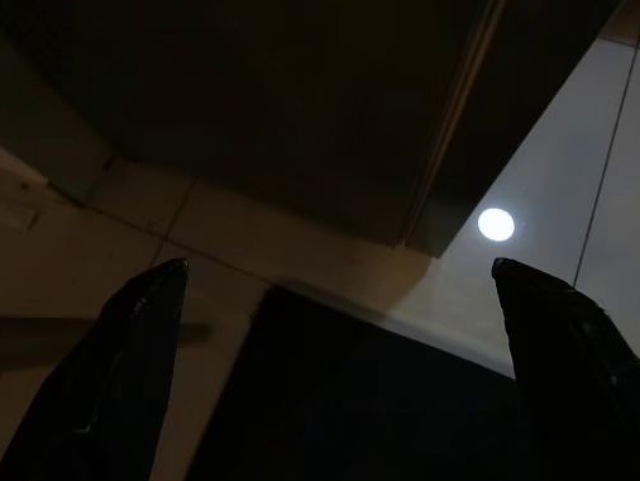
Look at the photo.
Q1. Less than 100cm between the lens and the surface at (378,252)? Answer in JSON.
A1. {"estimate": true}

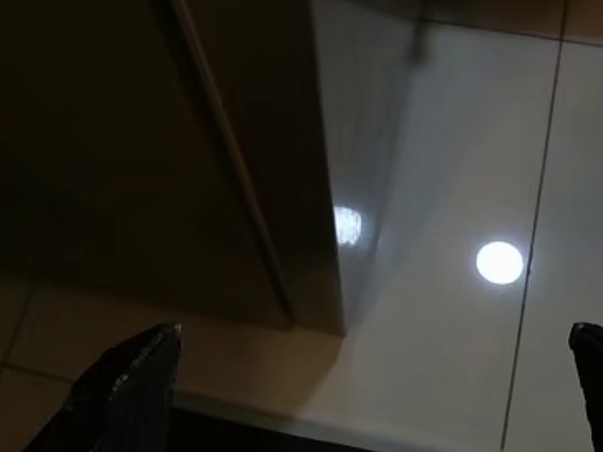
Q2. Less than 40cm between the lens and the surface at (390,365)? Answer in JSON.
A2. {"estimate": false}

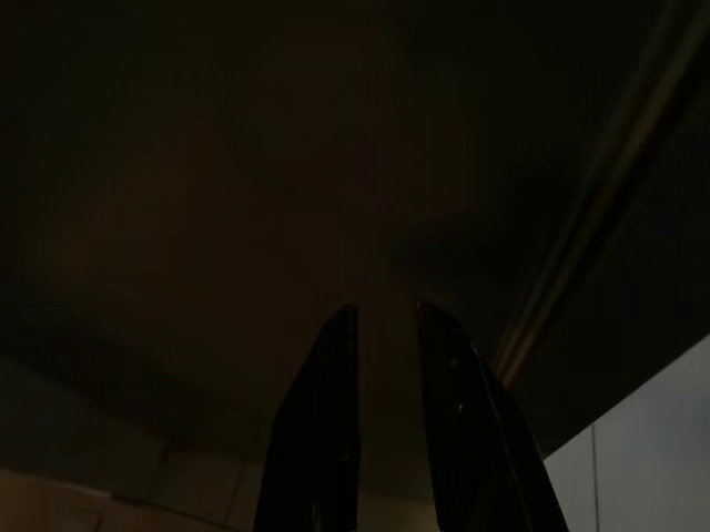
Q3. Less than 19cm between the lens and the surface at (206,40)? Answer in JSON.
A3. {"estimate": true}

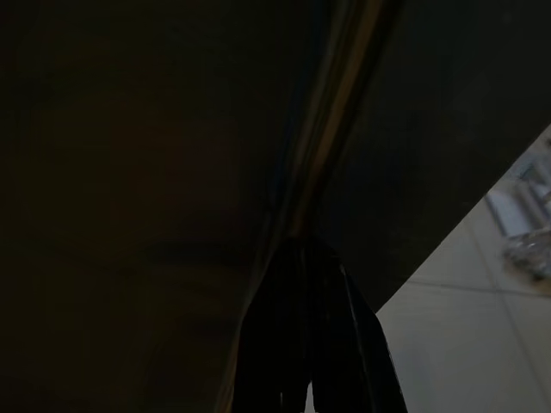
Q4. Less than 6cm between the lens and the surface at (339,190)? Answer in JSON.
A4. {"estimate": false}

